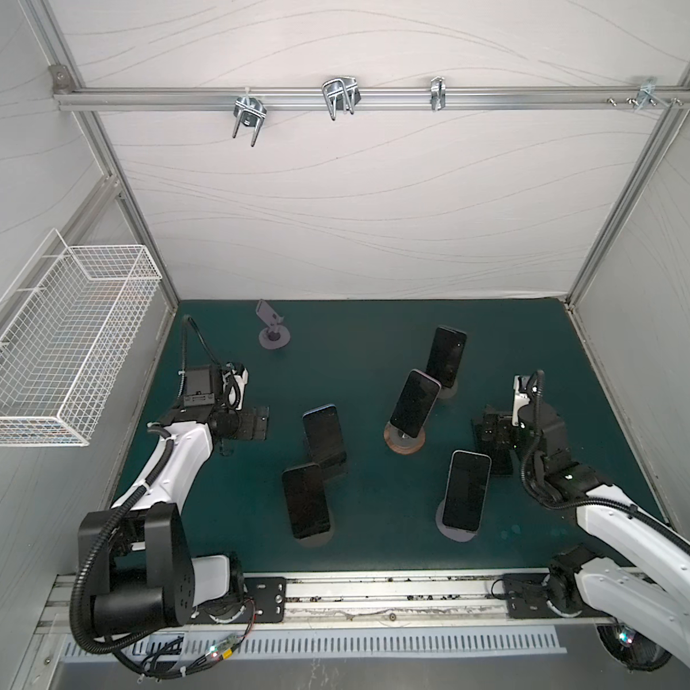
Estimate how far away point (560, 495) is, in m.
0.611
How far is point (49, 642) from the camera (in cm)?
71.3
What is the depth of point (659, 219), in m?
0.939
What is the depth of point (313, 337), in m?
1.142
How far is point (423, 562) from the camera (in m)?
0.796
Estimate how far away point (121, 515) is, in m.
0.441
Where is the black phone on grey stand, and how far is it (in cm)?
(489, 437), 81.4 cm
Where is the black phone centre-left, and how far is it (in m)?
(322, 426), 0.823 m
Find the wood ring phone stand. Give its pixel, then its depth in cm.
(397, 440), 95.7 cm
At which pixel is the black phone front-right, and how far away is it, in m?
(466, 493), 0.783 m
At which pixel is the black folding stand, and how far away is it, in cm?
(336, 467), 88.4 cm
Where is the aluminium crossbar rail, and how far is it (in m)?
(368, 96), 0.810 m
